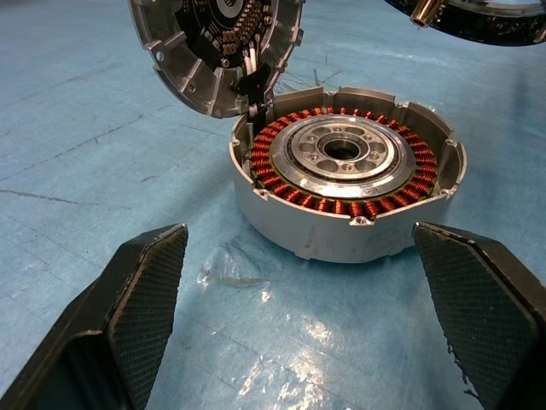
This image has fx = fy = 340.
Prompt: which of the spot at pixel (x=271, y=178) and the spot at pixel (x=374, y=75) does the camera see from farther away
Response: The spot at pixel (x=374, y=75).

Prompt: Can you tell how far the spot at pixel (x=13, y=299) is from the camera, in millimetres? Roughly is fine. Write numbers in words.
Response: One hundred twenty millimetres.

Prompt: Determine the distance from the spot at pixel (x=67, y=191) to the spot at pixel (x=534, y=75). Answer in millimetres. Roughly is fine. Write numbers in words.
Response: Three hundred forty millimetres.

